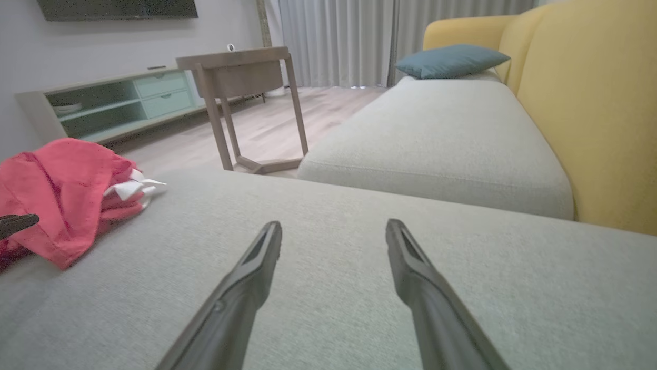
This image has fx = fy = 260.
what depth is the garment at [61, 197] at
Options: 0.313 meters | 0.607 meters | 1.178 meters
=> 0.313 meters
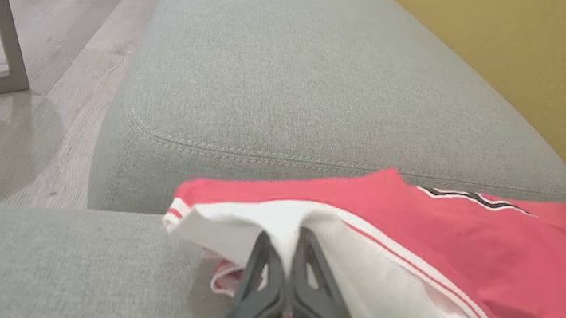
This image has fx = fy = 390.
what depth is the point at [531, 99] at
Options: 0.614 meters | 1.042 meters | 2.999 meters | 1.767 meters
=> 0.614 meters
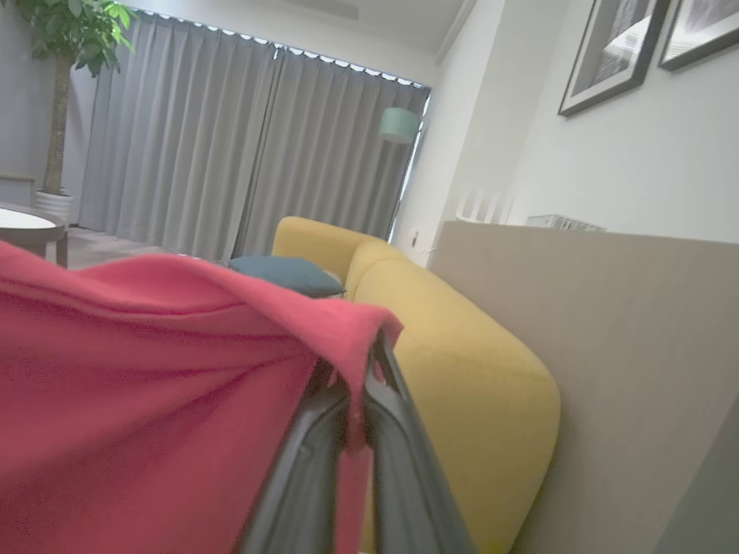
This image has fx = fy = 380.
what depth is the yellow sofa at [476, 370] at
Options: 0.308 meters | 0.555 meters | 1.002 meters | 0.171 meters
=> 0.555 meters
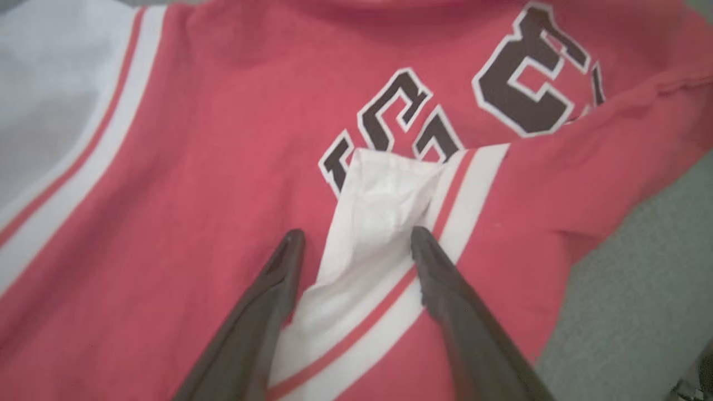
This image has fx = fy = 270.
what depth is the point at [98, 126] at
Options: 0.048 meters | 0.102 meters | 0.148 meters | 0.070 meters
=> 0.102 meters
